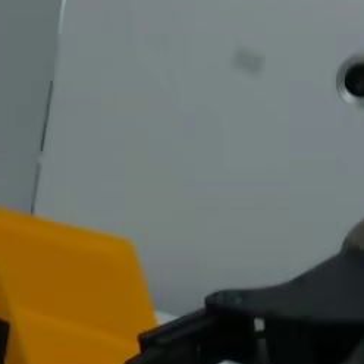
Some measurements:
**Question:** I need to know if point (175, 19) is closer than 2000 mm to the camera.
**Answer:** yes

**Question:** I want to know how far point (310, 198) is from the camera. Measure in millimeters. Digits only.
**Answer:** 926

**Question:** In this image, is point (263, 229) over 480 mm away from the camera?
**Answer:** yes

